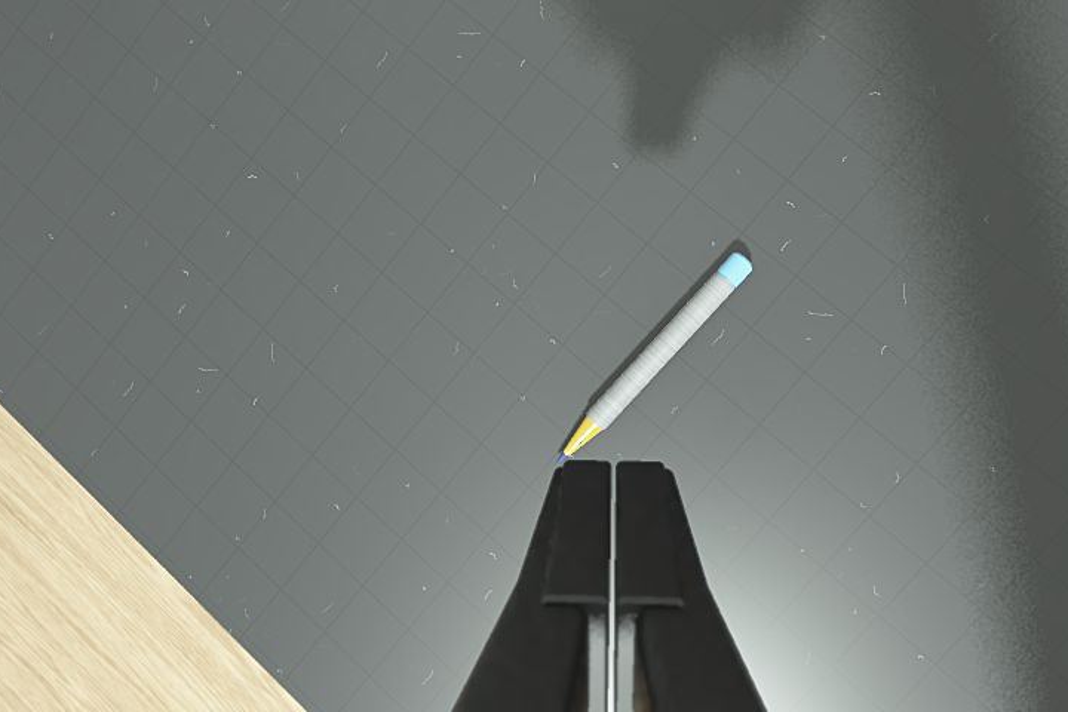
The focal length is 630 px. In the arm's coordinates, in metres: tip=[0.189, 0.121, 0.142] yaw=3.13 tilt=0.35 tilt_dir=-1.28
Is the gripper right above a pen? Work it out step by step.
Pen: at (660, 350)
Going straight down, the gripper lands at: (652, 429)
Error right in the picture ≈ 0.004 m
Error up in the picture ≈ 0.031 m
Picture right, in the arm's axes = (cos(yaw), sin(yaw)) = (cos(3.13), sin(3.13)) = (-1.000, 0.012)
Picture up, in the arm's axes = (-sin(yaw), cos(yaw)) = (-0.012, -1.000)
Move = error right * picture right + error up * picture up = 0.004 * (-1.000, 0.012) + 0.031 * (-0.012, -1.000) = (-0.004, -0.031) m
Goal = tip + move = (0.189, 0.121) + (-0.004, -0.031) = (0.185, 0.090) m
Length of the move = sqrt((-0.004)^2 + (-0.031)^2) = 0.031 m
Lined up (within 0.02 m)? 0.031 >= 0.02, so no
